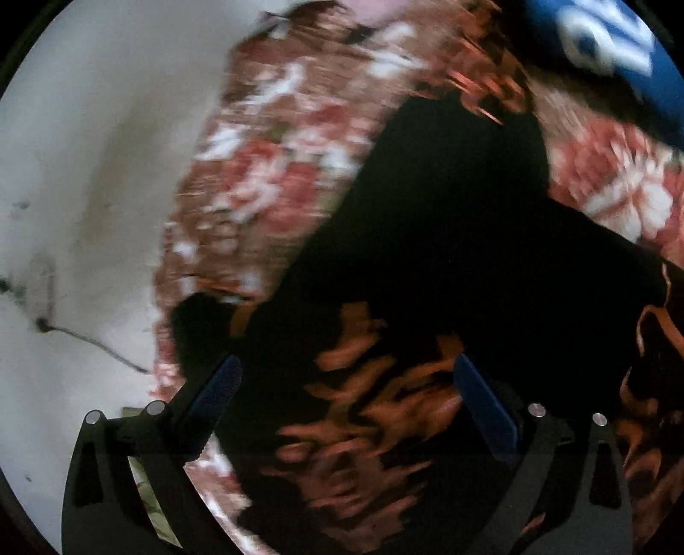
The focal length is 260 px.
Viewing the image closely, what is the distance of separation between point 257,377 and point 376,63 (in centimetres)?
60.3

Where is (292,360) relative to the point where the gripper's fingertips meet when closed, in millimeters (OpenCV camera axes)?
(-68, 67, 190)

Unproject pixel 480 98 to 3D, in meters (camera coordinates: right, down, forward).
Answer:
(0.170, -0.232, 0.238)

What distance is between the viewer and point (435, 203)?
25.7 centimetres

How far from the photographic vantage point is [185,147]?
54.1cm

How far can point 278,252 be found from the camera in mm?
414

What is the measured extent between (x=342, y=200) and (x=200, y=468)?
69.8cm

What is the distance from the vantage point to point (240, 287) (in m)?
0.463

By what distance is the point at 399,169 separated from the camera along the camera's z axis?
0.291 meters

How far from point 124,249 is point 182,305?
26.1 cm

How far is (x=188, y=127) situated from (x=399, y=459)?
82.8 centimetres

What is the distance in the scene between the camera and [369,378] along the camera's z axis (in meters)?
0.261

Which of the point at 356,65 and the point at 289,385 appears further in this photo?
the point at 356,65

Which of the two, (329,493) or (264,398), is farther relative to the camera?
(264,398)

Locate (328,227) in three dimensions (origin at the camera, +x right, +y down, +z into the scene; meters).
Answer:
(-0.023, -0.073, 0.343)

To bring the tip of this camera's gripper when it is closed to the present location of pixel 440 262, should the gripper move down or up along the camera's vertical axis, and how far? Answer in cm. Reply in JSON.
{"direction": "up", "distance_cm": 5.3}

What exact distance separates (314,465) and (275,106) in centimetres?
69.7

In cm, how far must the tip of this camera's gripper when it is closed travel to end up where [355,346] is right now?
14.9

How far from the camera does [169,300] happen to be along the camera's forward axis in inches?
22.16

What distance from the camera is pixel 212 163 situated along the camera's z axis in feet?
1.740

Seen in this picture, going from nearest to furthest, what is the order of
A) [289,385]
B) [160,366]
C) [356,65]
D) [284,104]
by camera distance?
[289,385] → [356,65] → [284,104] → [160,366]

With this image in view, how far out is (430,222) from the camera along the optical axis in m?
0.256

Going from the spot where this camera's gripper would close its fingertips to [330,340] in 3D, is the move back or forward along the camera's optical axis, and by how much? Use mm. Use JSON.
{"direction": "forward", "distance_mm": 163}

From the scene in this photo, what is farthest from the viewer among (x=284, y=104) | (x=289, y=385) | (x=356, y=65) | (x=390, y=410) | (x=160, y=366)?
(x=160, y=366)

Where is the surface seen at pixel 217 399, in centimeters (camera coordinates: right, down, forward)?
(-5.1, 4.7, 8.7)

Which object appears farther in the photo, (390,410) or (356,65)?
(356,65)

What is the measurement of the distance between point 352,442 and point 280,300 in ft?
0.690
